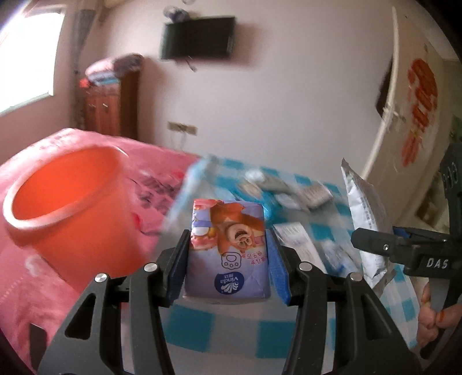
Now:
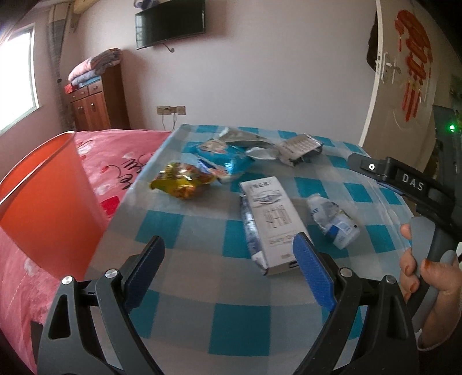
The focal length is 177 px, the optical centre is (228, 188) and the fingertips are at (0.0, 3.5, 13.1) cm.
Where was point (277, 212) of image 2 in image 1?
[304, 254]
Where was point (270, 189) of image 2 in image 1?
[298, 235]
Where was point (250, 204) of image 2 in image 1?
[283, 245]
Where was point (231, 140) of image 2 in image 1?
[264, 185]
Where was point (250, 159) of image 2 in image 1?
[278, 204]
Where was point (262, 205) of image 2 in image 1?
[293, 247]
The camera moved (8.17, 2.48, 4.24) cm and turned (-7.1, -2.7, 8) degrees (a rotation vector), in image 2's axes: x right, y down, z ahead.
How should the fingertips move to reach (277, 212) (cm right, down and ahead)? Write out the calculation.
Match in image 1: (304, 254)
Lens distortion: too large to triangulate
Depth ≈ 19.8 cm
Right of the camera ≈ 5.6 cm
Down from the camera ≈ 2.8 cm
Offset = (right, down, depth) − fingertips = (5.6, 2.8, 19.8) − (0.0, 3.5, 13.1) = (5.6, -0.7, 6.7) cm
If I closed now, would that point be between the fingertips? no
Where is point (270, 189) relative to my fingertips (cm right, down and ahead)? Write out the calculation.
Match in image 1: (298, 235)
Lens distortion: too large to triangulate
Depth ≈ 22.7 cm
Right of the camera = (x − centre x) × depth ÷ focal length = (270 − 228) × 22.7 ÷ 177 = 5.4 cm
Down from the camera = (y − centre y) × depth ÷ focal length = (189 − 188) × 22.7 ÷ 177 = 0.1 cm
Offset = (right, down, depth) − fingertips = (5.4, 0.1, 22.7) − (0.0, 3.5, 13.1) = (5.4, -3.4, 9.6) cm
If I closed now, would that point be between the fingertips? no
